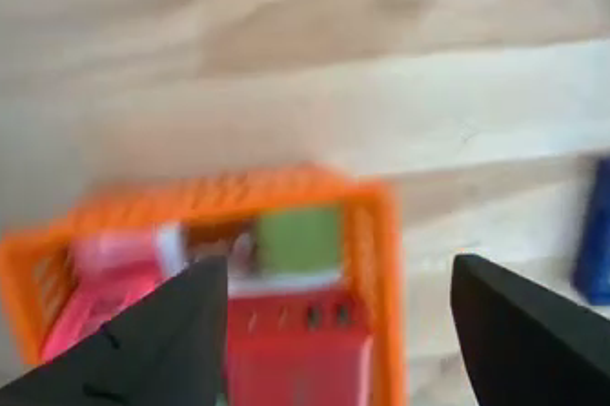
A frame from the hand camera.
With the camera turning leftward, would whatever is at the centre of the current view leave the shot later or earlier than the orange tray seen at <126, 210>?
earlier

Would the orange tray seen at <126, 210> be on the right or left hand side of a person facing the camera head-on?
right

